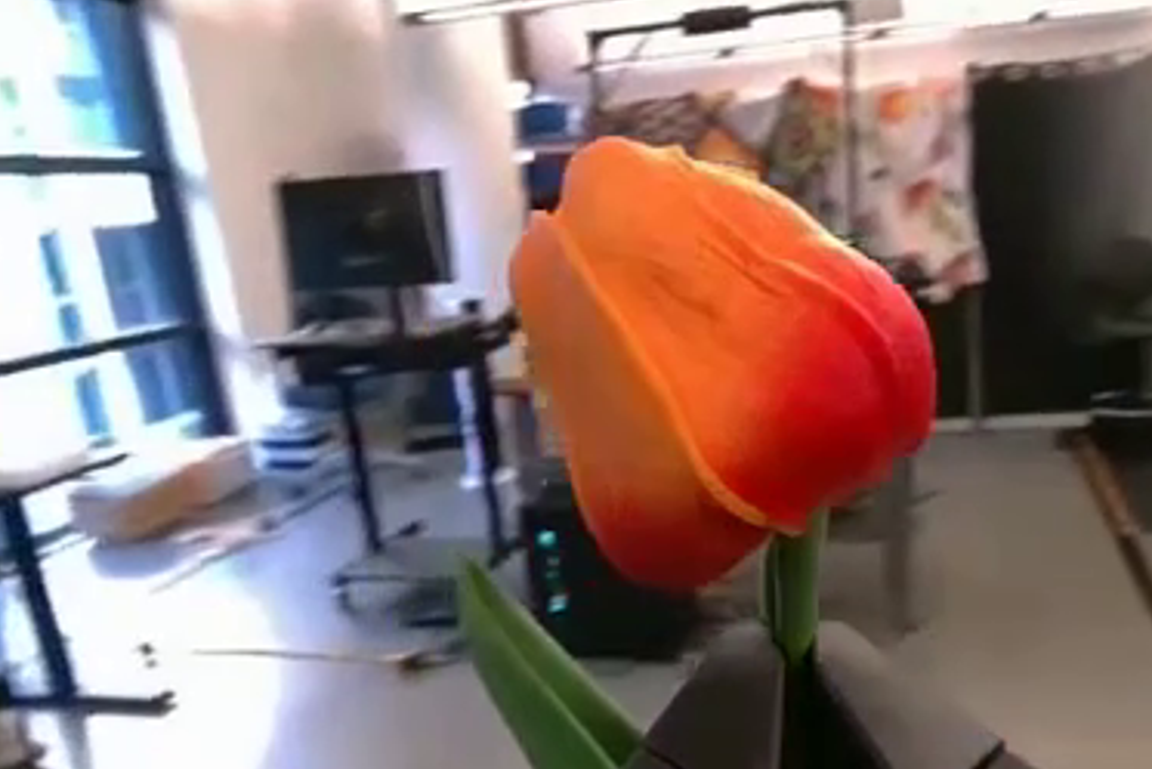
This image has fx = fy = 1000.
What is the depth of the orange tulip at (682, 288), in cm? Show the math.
True size ≈ 4.1 cm
Opposite edges: (603, 140), (808, 521)
Size in the image = √((808 - 603)² + (521 - 140)²) = 433 px
Distance from the camera = focal length · true size / size in the image = 1000 · 4.1 / 433 = 9.5 cm
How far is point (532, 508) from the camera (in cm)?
301.2
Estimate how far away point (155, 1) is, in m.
4.892
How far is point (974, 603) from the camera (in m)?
3.244
